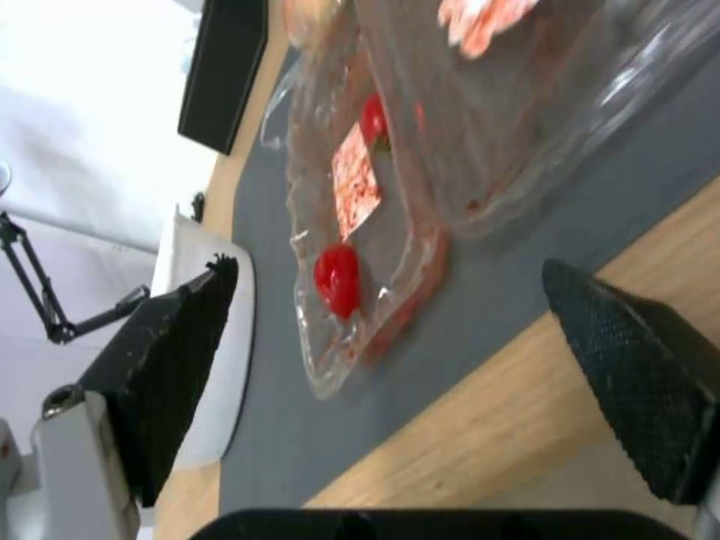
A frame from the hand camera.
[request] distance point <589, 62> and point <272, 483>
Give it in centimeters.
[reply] 28.7 cm
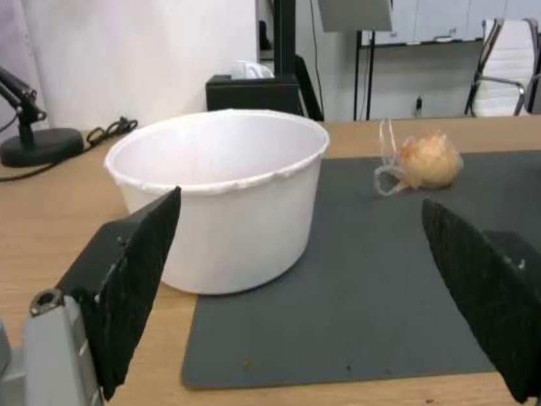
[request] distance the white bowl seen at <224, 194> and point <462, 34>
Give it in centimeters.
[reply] 322.5 cm
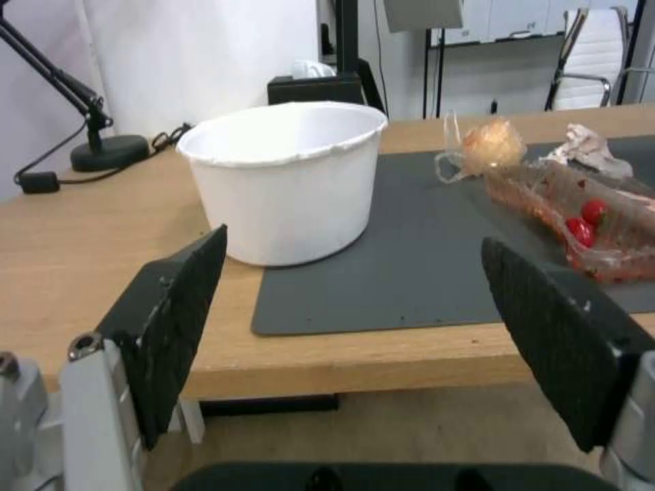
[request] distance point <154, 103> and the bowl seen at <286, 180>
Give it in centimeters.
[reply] 71.5 cm
